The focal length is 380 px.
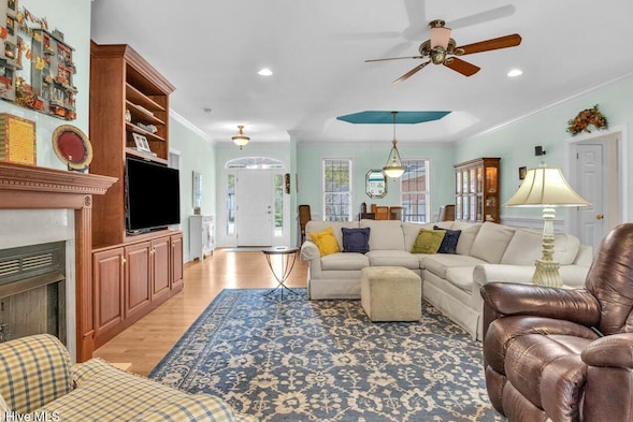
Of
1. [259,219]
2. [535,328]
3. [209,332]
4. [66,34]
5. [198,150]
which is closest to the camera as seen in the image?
[535,328]

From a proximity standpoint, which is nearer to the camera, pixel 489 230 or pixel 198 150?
pixel 489 230

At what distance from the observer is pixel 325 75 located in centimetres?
434

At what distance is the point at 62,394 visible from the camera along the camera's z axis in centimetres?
130

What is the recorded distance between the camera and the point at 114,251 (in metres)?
3.14

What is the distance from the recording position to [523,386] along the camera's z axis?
66.2 inches

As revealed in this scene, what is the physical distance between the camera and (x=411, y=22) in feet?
10.1

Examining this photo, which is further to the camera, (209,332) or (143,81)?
(143,81)

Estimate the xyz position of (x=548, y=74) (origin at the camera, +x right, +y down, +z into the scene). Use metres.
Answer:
(2.69, -1.59, 4.44)

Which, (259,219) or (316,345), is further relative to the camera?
(259,219)

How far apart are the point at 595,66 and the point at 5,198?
5.35 metres

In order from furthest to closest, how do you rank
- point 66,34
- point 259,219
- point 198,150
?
point 259,219 > point 198,150 > point 66,34

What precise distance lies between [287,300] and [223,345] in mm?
1418

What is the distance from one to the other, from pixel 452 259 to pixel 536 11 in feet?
8.26

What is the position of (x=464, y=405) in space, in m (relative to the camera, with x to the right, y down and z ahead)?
(0.82, 1.08, 2.13)

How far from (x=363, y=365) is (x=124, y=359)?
5.67 ft

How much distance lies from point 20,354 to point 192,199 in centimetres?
616

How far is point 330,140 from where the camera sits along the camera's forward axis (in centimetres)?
890

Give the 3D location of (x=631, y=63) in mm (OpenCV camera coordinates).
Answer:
(3345, -1567, 4091)

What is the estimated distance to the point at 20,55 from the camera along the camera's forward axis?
6.83 feet

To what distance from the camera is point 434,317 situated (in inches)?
146

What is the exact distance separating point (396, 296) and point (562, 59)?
9.95 ft

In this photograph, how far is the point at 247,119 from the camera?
6565 millimetres
